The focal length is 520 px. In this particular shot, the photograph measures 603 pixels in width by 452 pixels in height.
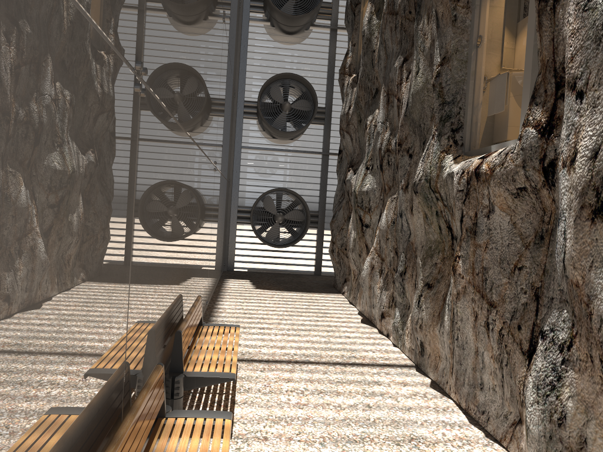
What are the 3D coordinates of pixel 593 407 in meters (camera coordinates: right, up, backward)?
(1.80, -1.12, -3.23)

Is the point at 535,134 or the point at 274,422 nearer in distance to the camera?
the point at 535,134

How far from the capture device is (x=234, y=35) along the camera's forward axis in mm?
12433

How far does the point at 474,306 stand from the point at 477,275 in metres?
0.31

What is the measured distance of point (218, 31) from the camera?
782 cm

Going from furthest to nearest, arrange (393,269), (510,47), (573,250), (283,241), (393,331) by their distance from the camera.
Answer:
(283,241), (393,269), (393,331), (510,47), (573,250)

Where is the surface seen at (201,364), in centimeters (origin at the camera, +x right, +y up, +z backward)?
(-89, -123, -465)

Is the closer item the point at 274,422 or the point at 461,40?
the point at 274,422

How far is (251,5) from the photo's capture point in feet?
49.2

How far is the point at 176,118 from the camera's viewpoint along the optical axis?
4250mm

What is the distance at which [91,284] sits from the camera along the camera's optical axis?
86.5 inches

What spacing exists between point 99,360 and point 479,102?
4717 mm

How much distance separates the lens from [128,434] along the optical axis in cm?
245

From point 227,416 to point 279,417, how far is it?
128 cm

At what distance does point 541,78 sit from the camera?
4191 millimetres

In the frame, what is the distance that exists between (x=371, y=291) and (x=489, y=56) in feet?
14.4

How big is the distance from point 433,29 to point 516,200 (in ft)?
10.8

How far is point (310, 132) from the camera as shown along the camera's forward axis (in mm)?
15361

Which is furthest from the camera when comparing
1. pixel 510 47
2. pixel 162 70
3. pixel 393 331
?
pixel 393 331

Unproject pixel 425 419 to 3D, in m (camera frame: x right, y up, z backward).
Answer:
(1.15, -1.80, -4.84)

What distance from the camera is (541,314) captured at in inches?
157

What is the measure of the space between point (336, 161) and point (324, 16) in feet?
13.8

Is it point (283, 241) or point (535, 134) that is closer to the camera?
point (535, 134)
